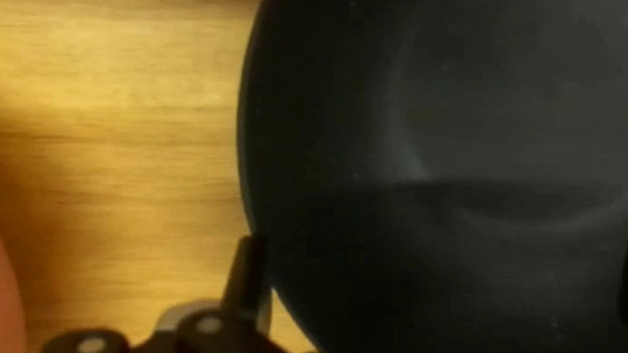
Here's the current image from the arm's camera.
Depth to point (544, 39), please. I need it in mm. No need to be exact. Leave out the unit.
199
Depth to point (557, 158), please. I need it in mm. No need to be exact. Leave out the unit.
211
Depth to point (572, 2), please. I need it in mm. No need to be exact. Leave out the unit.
195
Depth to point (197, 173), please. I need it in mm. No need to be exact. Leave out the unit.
217
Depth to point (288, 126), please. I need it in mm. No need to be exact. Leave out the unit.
174
